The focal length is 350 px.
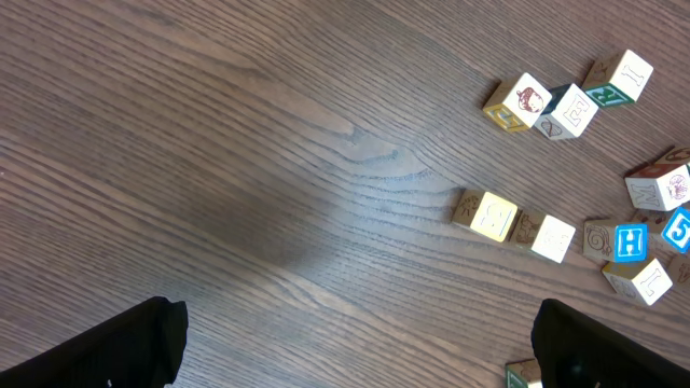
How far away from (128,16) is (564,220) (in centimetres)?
38.0

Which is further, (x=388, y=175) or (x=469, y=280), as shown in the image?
(x=469, y=280)

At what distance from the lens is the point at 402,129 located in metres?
0.277

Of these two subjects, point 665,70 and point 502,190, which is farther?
point 665,70

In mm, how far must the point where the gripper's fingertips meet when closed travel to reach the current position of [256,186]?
182

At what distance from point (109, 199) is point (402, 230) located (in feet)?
0.711

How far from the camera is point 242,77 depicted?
0.253 metres

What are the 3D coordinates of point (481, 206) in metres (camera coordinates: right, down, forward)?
(0.100, 0.008, 0.260)

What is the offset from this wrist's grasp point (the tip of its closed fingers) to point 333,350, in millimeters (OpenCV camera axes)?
(-9, 92, 185)

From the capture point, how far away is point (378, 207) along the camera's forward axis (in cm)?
27.8

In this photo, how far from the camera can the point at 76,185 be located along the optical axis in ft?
0.785

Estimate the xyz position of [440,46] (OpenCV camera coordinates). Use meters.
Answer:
(0.075, -0.118, 0.278)

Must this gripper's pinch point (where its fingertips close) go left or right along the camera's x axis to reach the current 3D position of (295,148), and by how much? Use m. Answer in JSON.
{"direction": "left", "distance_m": 0.037}

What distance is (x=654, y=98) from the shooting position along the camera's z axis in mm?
317

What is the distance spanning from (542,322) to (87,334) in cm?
10.5

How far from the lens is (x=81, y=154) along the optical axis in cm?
23.8

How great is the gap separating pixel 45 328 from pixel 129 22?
221 millimetres

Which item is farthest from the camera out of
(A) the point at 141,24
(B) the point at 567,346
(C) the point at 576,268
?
(C) the point at 576,268

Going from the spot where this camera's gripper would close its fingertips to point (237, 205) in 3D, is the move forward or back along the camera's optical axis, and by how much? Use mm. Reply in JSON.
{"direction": "forward", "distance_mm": 164}

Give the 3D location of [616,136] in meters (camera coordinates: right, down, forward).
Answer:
(0.244, -0.053, 0.313)

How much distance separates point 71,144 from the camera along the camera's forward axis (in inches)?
9.32

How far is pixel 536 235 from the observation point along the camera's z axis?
271 mm

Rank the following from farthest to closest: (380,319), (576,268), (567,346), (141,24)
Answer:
(576,268) > (380,319) > (141,24) > (567,346)

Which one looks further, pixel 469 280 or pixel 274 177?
pixel 469 280

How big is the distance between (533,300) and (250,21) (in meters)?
0.328

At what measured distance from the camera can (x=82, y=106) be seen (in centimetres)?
23.6

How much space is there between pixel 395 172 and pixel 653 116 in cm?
25.4
